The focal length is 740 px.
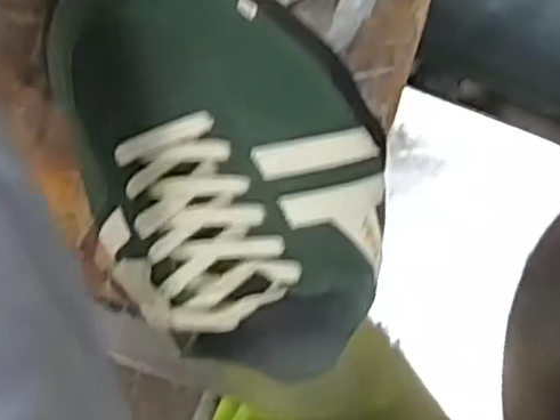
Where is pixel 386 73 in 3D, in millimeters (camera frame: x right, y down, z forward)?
(70, -90, 478)

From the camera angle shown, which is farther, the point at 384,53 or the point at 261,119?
the point at 384,53

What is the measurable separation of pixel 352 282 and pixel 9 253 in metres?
0.223

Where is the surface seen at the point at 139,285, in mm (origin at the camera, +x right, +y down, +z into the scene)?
(-69, 37, 368)

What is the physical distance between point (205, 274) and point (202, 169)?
2.12 inches

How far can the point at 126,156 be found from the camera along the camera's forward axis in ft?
1.177

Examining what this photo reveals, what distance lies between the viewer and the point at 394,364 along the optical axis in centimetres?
55.0

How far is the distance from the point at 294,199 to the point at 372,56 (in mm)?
156

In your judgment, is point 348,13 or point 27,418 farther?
point 348,13

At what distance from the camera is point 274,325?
1.381ft

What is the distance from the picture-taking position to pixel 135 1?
331 millimetres

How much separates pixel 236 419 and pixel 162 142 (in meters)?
0.247

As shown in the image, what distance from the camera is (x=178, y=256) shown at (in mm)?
372

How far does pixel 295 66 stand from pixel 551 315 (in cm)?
28.4

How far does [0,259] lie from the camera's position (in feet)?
0.638

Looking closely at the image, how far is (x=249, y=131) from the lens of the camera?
0.356 meters

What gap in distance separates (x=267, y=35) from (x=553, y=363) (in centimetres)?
32.5

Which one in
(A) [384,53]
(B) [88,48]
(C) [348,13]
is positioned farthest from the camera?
(A) [384,53]

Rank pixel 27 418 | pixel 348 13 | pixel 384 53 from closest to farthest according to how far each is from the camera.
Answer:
pixel 27 418 < pixel 348 13 < pixel 384 53

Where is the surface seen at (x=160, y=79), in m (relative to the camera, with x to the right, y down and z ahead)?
(-0.056, -0.062, 0.344)

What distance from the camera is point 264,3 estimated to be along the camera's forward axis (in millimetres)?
352

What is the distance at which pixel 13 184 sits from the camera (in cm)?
20.7
